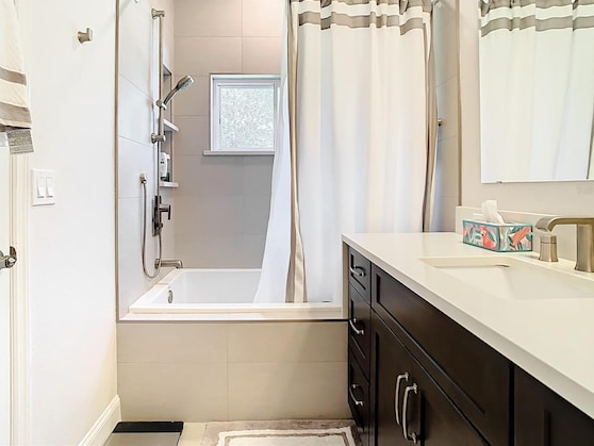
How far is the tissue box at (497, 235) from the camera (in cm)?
133.2
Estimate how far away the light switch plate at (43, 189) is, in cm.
124.7
